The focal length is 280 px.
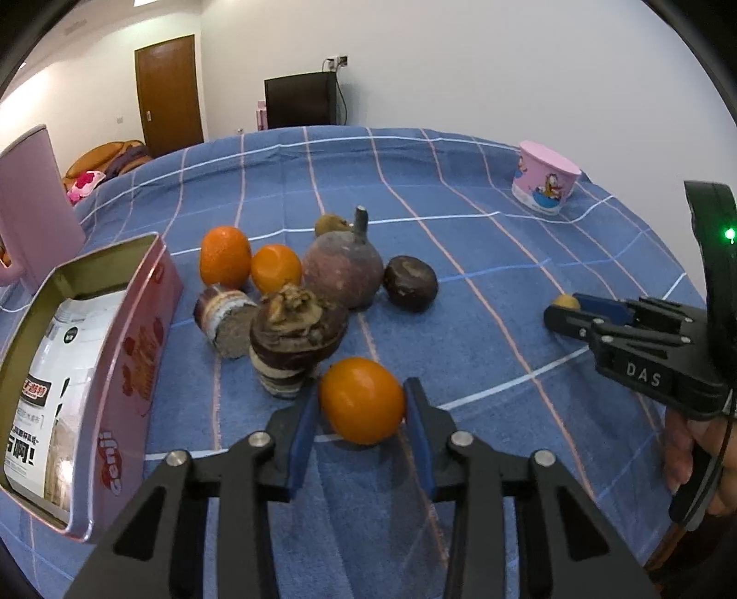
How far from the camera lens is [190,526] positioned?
46 millimetres

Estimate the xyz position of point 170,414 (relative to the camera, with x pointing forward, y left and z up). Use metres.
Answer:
(0.120, 0.103, -0.054)

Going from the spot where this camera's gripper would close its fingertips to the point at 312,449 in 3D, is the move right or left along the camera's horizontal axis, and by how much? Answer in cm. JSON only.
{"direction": "left", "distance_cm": 2.2}

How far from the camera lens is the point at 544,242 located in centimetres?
26.1

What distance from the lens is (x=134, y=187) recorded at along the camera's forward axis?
0.28 metres

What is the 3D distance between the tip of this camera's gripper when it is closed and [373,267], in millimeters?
68

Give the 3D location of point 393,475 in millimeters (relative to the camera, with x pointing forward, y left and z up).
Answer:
(110, -14, -71)

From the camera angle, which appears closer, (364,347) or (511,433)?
(511,433)

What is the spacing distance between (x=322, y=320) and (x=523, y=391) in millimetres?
121

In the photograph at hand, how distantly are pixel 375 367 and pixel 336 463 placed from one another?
4.8 centimetres

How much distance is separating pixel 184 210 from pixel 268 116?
1.94m

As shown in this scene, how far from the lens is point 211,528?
0.09m

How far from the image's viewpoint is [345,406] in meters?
0.10

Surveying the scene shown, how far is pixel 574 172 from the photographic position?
26.9 cm

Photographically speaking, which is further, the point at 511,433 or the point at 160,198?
the point at 160,198

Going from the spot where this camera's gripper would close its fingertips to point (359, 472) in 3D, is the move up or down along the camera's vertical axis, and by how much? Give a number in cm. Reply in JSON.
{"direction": "down", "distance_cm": 3.4}

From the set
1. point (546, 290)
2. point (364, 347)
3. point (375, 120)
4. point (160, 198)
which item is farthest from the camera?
point (375, 120)

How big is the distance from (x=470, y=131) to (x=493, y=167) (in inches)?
32.08

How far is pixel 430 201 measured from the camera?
300mm

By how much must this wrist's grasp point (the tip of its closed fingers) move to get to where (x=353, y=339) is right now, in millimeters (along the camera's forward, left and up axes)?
(32, 4, 21)

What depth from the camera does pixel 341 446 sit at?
11.9 cm

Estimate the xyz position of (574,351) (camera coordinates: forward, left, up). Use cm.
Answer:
(15.8, -15.3, -2.6)

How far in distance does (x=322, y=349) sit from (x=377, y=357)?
53 mm

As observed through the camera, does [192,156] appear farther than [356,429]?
Yes

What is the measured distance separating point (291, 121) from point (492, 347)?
1.94 metres

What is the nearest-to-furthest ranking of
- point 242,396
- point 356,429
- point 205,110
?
point 356,429 → point 242,396 → point 205,110

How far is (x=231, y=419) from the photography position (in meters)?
0.12
